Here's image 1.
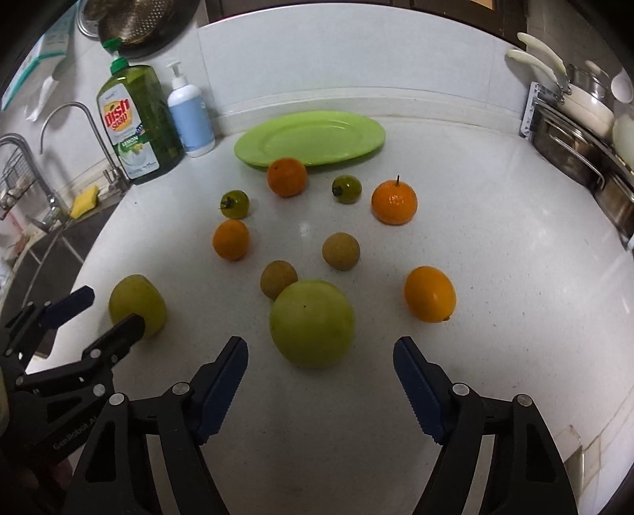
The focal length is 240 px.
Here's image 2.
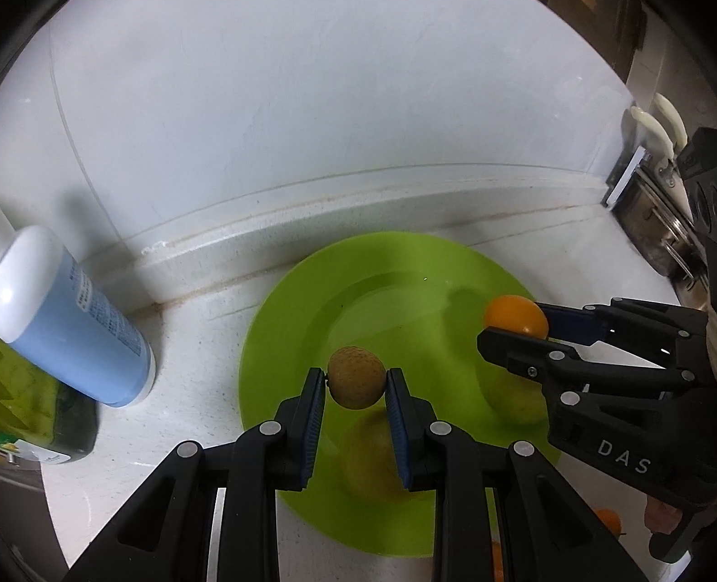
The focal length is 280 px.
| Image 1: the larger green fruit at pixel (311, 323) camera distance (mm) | 115 |
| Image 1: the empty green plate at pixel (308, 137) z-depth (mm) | 335 |
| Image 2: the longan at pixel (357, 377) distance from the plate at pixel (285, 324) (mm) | 75 |
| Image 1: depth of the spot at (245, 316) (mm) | 168 |
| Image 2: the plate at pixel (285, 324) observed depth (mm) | 166 |
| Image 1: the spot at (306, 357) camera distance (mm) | 121 |
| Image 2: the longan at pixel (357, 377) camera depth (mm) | 107 |
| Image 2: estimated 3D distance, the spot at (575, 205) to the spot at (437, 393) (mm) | 417 |
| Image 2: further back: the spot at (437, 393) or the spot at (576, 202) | spot at (576, 202) |
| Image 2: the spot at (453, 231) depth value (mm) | 258 |
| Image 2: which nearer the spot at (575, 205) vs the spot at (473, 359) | spot at (473, 359) |
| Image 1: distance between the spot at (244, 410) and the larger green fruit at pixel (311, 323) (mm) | 74 |
